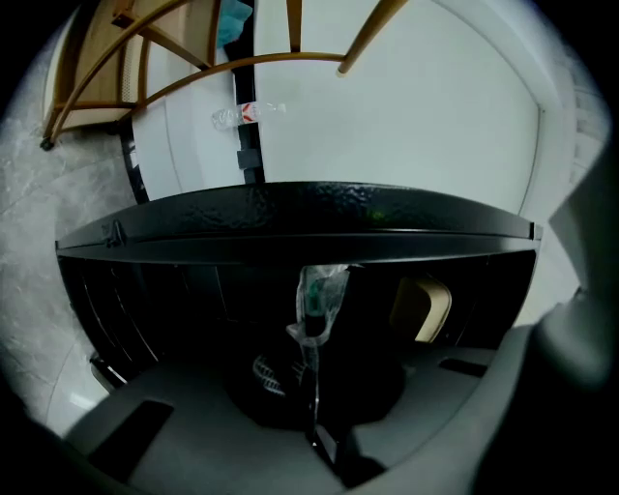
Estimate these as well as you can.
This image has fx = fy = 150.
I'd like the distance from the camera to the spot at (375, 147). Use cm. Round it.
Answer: Approx. 49 centimetres.
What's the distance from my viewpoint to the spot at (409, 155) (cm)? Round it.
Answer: Approx. 50 centimetres.
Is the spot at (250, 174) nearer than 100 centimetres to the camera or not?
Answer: Yes.
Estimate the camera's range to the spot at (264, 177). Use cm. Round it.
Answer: Approx. 56 centimetres.
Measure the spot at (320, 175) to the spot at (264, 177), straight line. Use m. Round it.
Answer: Approx. 0.23 metres.
